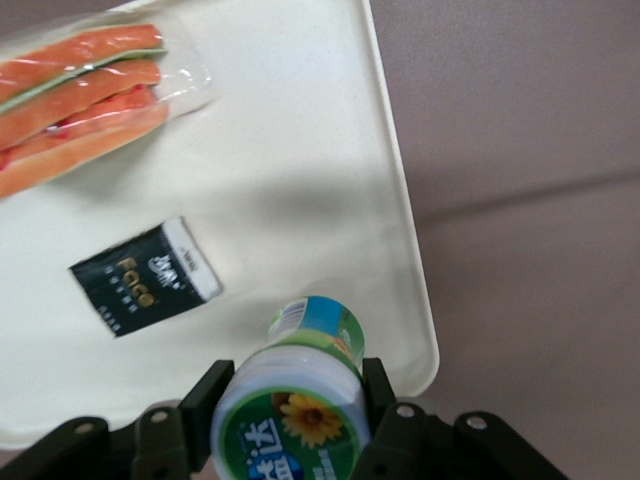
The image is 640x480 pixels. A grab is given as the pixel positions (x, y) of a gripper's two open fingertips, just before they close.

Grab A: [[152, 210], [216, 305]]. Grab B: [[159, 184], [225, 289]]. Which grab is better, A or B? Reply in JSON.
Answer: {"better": "A", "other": "blocked"}

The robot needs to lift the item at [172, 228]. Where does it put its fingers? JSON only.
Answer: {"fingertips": [[123, 220], [183, 319]]}

